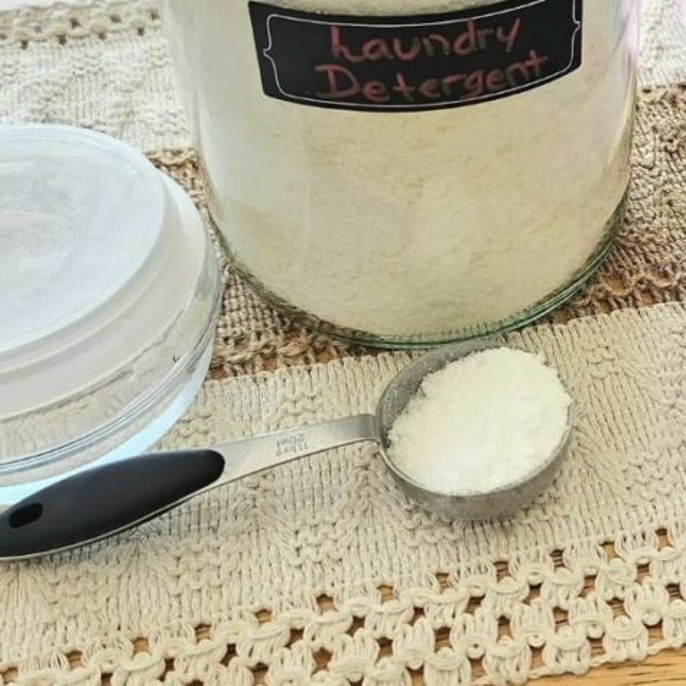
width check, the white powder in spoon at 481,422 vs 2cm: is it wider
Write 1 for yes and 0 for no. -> 1
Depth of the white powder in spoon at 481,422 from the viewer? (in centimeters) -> 50.4
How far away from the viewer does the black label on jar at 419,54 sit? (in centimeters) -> 47.2
